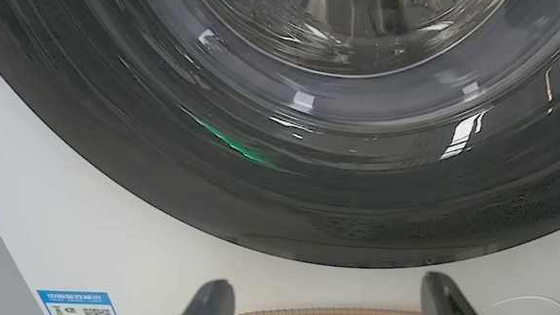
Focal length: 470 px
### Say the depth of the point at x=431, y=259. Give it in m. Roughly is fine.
Depth: 0.35m.

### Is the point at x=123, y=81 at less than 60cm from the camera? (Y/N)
Y.

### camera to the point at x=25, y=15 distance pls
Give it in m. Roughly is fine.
Maybe 0.29m.

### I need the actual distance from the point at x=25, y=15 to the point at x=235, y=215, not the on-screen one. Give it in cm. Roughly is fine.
~17cm

